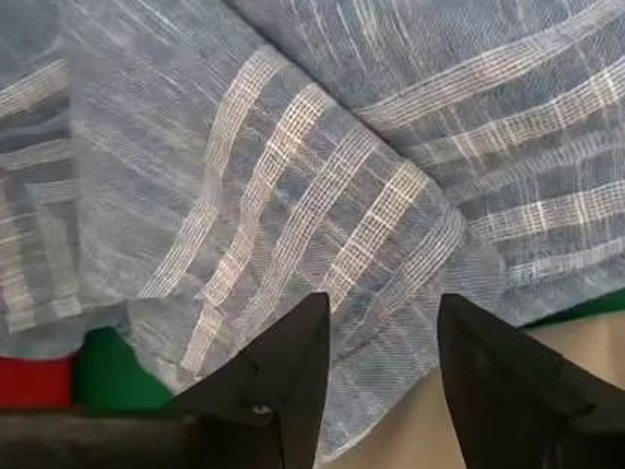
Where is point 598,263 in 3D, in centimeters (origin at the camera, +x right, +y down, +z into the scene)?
(8.5, 0.9, 14.1)

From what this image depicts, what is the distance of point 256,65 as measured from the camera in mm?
139

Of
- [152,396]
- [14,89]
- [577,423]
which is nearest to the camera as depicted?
[577,423]

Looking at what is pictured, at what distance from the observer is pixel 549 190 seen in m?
0.134

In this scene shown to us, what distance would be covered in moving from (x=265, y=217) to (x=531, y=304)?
8.6cm

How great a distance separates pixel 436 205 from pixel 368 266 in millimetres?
25

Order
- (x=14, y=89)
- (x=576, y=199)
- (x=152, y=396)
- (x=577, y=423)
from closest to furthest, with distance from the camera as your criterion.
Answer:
(x=577, y=423) → (x=576, y=199) → (x=14, y=89) → (x=152, y=396)

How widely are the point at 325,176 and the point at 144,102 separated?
2.49 inches

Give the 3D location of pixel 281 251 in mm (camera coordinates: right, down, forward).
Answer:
(-9, 5, 145)

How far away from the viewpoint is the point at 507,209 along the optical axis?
14.0 cm

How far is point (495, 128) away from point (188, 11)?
9.4 centimetres

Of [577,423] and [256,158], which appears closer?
[577,423]

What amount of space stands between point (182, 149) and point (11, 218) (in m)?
0.091

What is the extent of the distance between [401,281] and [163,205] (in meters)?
0.082

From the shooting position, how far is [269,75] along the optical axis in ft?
0.451

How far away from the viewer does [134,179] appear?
163 millimetres

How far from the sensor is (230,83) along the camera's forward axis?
0.461ft

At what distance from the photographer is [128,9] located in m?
0.147

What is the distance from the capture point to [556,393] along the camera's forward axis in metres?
0.063

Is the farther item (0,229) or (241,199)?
(0,229)

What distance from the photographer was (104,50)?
0.152m

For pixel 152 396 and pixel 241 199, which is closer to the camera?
pixel 241 199

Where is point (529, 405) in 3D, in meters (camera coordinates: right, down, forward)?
(0.030, 0.024, 0.067)
